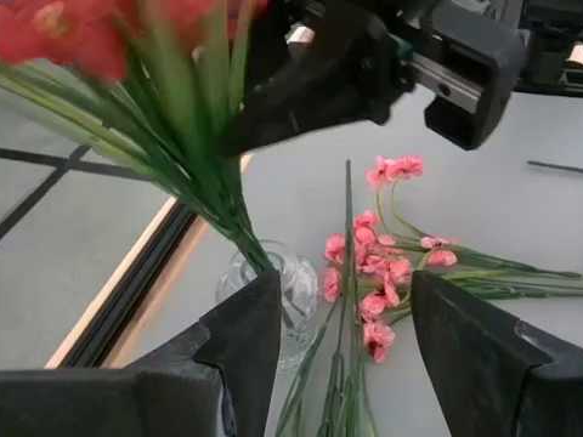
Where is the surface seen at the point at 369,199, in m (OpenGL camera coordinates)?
(0.085, 0.020, -0.421)

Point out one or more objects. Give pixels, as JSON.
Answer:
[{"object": "vase", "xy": [288, 291]}]

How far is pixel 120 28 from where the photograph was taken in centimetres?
12.4

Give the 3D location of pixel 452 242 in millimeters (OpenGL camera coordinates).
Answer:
(156, -23, -372)

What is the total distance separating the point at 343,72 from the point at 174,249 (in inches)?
11.39

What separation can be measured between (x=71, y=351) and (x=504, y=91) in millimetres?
343

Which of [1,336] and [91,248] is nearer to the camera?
[1,336]

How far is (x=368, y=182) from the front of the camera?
1.440 ft

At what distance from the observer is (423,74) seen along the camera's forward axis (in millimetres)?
155

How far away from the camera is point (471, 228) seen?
1.250 ft

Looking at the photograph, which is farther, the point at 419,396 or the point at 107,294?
the point at 107,294

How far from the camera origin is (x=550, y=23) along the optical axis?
0.467 m

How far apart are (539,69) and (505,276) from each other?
33.4 centimetres

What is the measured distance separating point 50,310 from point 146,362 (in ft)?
5.108

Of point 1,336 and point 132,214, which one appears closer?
point 1,336

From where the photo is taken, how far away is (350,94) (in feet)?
0.526

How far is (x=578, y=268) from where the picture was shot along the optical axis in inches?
13.34

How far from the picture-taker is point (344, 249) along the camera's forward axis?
354 mm
